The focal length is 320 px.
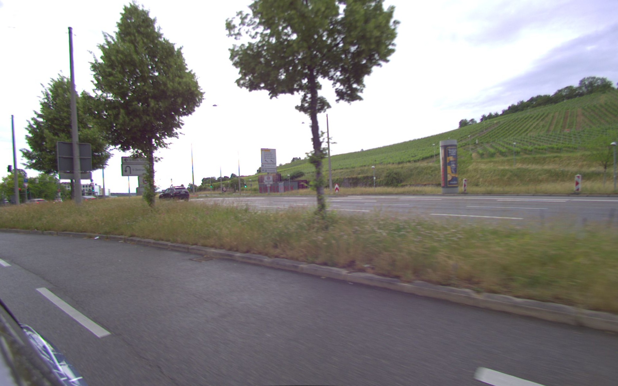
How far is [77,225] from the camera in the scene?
1377 cm

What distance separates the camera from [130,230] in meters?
11.9

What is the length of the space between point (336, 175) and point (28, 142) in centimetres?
6044

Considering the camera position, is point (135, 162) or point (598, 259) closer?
point (598, 259)

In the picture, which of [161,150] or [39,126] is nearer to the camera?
[161,150]

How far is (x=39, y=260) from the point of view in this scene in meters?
8.18

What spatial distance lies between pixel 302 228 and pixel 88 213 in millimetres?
14097

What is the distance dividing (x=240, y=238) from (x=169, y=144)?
11.4 meters

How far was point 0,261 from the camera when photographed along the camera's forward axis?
8.18 meters

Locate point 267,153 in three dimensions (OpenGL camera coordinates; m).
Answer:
(-4.32, 4.47, -38.37)

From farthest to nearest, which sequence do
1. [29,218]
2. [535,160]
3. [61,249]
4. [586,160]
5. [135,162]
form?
1. [535,160]
2. [586,160]
3. [135,162]
4. [29,218]
5. [61,249]

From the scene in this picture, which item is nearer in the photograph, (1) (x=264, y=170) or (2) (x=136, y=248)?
(2) (x=136, y=248)

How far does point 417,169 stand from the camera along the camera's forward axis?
2340 inches

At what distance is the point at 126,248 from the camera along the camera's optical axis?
10.0 m

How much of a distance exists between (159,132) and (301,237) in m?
10.4

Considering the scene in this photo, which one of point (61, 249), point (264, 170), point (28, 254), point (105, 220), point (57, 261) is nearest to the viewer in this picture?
point (57, 261)

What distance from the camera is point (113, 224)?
1322 centimetres

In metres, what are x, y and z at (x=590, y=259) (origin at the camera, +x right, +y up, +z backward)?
(4.24, -0.97, -4.75)

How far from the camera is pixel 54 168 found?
23.7 meters

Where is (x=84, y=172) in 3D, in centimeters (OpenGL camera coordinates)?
(-1448, 123, -2121)

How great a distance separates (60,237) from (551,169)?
5199 centimetres

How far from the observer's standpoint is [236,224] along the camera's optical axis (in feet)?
33.6

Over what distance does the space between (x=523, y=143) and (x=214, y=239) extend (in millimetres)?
90056
